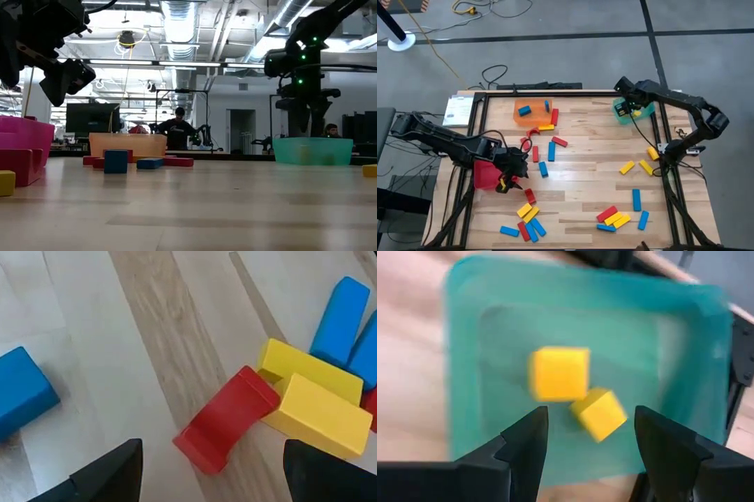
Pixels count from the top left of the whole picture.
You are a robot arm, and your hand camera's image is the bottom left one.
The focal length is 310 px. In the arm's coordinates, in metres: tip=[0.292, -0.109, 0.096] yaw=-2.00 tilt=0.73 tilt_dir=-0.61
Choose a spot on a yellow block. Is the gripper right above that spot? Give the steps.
Yellow block: pixel (317, 404)
Spot straight below the gripper: (178, 480)
Offset right in the image ~ 0.082 m
Offset up in the image ~ 0.043 m
Image right, in the arm's axes = (cos(yaw), sin(yaw)) = (cos(-2.00), sin(-2.00)) = (-0.416, -0.909)
Image up, in the arm's axes = (-sin(yaw), cos(yaw)) = (0.909, -0.416)
Move = offset right * image right + offset up * image up = 0.082 * (-0.416, -0.909) + 0.043 * (0.909, -0.416) = (0.005, -0.092) m
Target = tip + move = (0.292, -0.109) + (0.005, -0.092) = (0.297, -0.201) m
Length of the move = sqrt(0.005**2 + (-0.092)**2) = 0.092 m
Lined up (within 0.02 m)? 0.092 >= 0.02, so no
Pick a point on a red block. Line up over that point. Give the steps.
Red block: pixel (223, 418)
Spot straight below the gripper: (178, 480)
Offset right in the image ~ 0.026 m
Offset up in the image ~ 0.037 m
Image right, in the arm's axes = (cos(yaw), sin(yaw)) = (cos(-2.00), sin(-2.00)) = (-0.416, -0.909)
Image up, in the arm's axes = (-sin(yaw), cos(yaw)) = (0.909, -0.416)
Move = offset right * image right + offset up * image up = 0.026 * (-0.416, -0.909) + 0.037 * (0.909, -0.416) = (0.023, -0.039) m
Target = tip + move = (0.292, -0.109) + (0.023, -0.039) = (0.315, -0.148) m
Length of the move = sqrt(0.023**2 + (-0.039)**2) = 0.045 m
Lined up already (within 0.02 m)? 0.045 >= 0.02, so no
